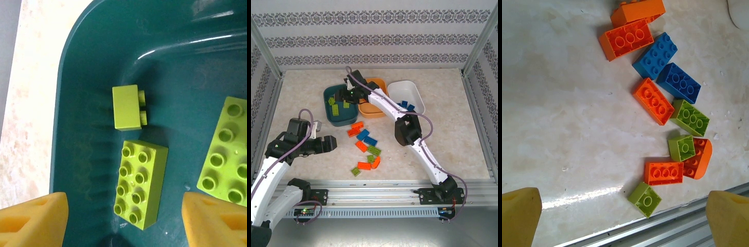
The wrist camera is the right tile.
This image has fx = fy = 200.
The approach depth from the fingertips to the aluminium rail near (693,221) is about 16 centimeters.
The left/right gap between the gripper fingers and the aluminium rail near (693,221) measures 12 centimeters right.
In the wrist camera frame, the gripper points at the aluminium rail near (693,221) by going down.
